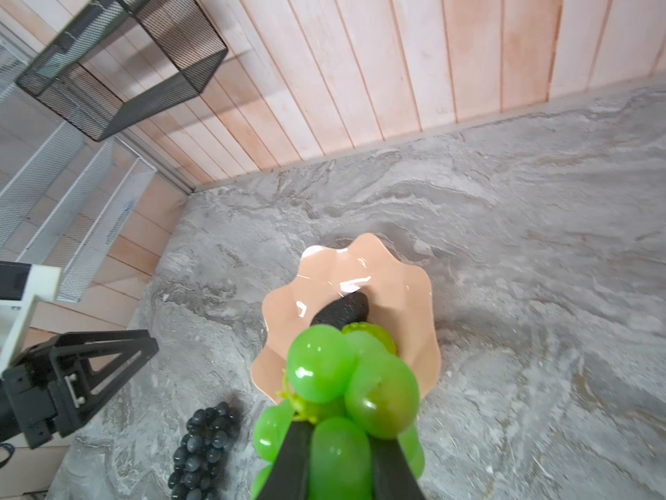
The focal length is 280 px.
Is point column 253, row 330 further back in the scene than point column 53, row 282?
Yes.
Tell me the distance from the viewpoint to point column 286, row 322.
Approximately 0.419 m.
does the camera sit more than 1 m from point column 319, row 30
No.
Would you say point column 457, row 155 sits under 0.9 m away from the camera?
Yes.
